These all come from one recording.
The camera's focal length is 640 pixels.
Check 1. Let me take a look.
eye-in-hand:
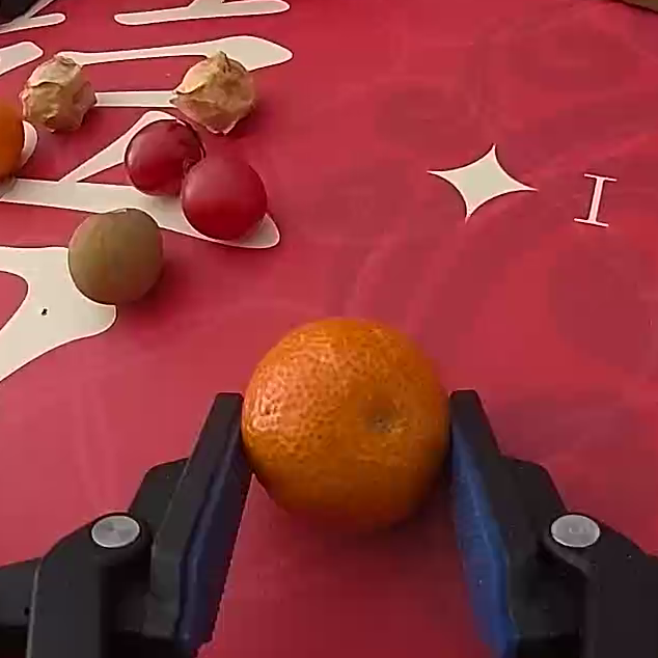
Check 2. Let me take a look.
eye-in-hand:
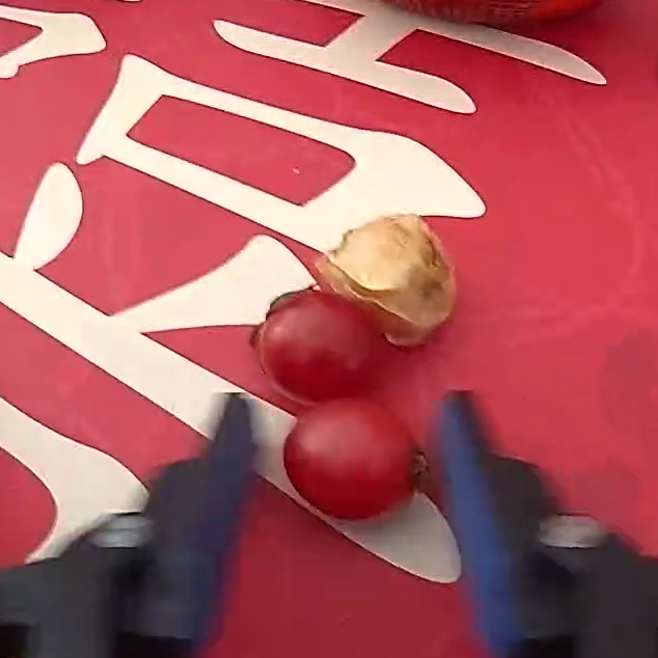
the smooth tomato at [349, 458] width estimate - 2.4 cm
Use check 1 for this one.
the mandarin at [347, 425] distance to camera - 9.9 cm
